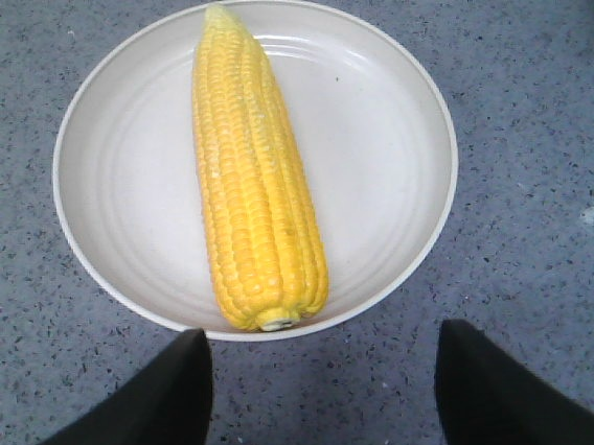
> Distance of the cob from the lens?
about 7.9 inches
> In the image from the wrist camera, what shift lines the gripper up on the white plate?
right: 1.2 inches and up: 0.8 inches
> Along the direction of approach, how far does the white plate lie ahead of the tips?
about 7.2 inches
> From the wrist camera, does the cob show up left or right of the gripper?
left
